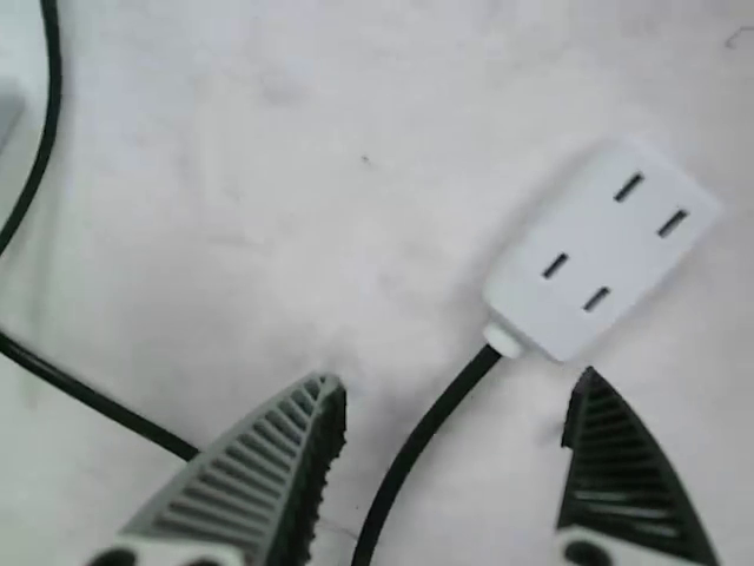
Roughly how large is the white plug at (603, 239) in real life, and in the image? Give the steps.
Actual size ≈ 6.1 cm
Edge pixels: (499, 351), (672, 167)
Apparent size = √((672 − 499)² + (351 − 167)²) = 253 px
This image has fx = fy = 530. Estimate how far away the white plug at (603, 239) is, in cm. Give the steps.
Distance from the camera = focal length × actual size ÷ apparent size = 530 × 6.1 ÷ 253 = 12.8 cm
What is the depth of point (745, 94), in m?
0.119
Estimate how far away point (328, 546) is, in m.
0.177
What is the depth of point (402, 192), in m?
0.139
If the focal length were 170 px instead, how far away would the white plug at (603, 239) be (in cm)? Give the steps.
Distance from the camera = focal length × actual size ÷ apparent size = 170 × 6.1 ÷ 253 = 4.1 cm
